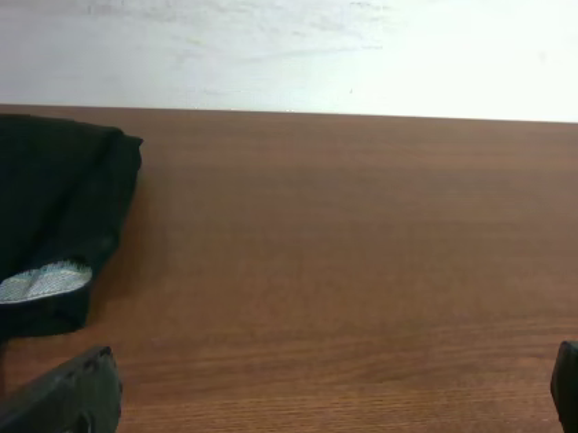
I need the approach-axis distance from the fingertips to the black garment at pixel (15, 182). 22.2cm
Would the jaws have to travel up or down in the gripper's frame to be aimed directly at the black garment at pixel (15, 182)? down
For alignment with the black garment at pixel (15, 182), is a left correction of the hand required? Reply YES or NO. YES
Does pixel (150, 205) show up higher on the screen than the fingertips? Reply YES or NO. YES
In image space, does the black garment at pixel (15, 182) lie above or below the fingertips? above
